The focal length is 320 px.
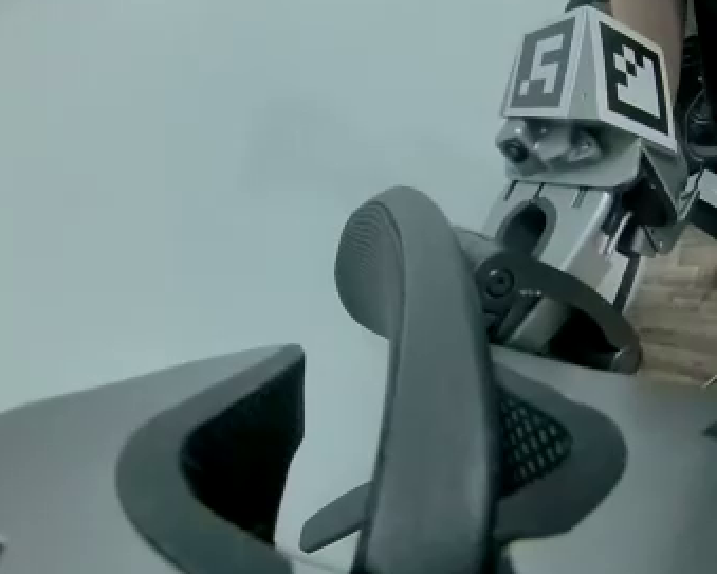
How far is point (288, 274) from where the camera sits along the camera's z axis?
72.3 centimetres

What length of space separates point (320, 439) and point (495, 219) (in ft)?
2.420

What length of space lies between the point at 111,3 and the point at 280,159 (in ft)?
2.200

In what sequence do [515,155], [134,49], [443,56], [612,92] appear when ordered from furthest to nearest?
1. [443,56]
2. [134,49]
3. [515,155]
4. [612,92]

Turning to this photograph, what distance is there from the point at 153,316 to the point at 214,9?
2.544 feet

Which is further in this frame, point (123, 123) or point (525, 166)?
point (123, 123)

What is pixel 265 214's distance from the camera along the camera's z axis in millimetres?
692

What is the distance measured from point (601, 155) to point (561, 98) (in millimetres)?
39

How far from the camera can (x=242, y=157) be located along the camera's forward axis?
2.161 ft

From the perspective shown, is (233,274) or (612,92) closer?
(612,92)

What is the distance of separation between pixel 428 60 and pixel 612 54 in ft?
2.675

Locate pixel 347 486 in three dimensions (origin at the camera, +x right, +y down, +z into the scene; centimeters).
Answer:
(-2.8, 52.2, 82.3)

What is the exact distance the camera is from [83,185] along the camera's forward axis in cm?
57.8

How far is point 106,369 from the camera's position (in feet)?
2.124

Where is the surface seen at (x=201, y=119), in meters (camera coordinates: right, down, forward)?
(-0.370, -0.365, 0.621)

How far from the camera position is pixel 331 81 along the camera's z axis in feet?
2.223

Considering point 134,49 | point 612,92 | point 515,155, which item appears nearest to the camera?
point 612,92

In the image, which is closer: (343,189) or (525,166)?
(525,166)

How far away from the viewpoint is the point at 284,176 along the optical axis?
688mm

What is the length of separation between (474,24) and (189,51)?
0.876 m

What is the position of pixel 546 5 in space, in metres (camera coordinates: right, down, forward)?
(0.773, -1.063, 0.817)

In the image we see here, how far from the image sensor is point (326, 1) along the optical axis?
2.088 feet

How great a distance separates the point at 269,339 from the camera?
72.9 centimetres
